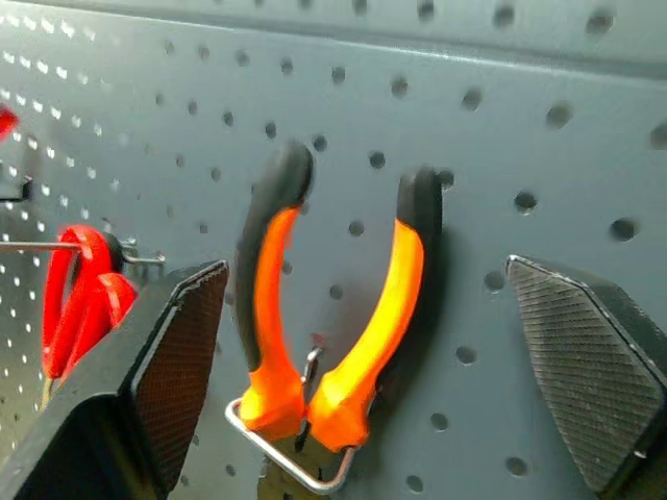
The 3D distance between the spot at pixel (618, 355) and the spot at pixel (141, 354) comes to eight centimetres.
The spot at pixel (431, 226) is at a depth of twelve centimetres.
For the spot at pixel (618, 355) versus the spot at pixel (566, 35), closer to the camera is the spot at pixel (618, 355).
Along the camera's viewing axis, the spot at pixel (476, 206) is twelve centimetres out.
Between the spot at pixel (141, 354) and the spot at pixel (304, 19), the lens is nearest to the spot at pixel (141, 354).
